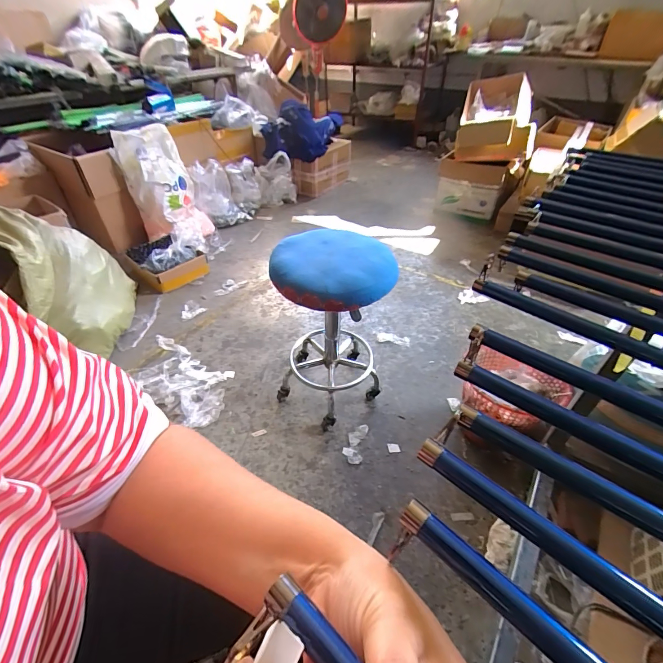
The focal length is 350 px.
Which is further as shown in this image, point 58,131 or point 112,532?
point 58,131

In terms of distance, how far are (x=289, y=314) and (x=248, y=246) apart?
28.16 inches

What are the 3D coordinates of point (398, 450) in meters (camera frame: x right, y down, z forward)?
(0.213, 0.377, 1.124)

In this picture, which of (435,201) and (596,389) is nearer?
(596,389)

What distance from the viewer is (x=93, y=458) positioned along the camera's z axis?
0.235 m

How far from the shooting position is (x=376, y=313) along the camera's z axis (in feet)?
5.412

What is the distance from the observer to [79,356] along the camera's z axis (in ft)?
0.816

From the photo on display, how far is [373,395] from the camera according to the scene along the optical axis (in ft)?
4.153

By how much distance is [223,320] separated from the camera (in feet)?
5.286

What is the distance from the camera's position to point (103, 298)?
1.396 metres

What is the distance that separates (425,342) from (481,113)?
5.056 ft

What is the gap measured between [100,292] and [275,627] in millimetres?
1559

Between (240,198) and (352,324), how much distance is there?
1.403 meters

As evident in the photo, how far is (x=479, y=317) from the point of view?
5.320 ft

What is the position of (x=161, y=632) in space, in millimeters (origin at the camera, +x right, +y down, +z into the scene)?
(-170, 301, 355)

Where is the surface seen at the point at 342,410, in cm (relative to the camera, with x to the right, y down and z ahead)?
(3.7, 27.6, 124.0)

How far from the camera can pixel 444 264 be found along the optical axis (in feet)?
6.455

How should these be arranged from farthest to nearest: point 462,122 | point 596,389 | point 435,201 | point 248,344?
1. point 435,201
2. point 462,122
3. point 248,344
4. point 596,389

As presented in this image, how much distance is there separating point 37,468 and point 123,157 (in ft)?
6.897

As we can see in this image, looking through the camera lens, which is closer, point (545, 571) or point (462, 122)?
point (545, 571)

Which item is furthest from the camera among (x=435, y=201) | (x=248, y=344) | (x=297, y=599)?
(x=435, y=201)

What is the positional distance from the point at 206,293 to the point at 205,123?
3.622 ft

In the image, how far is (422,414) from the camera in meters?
1.217
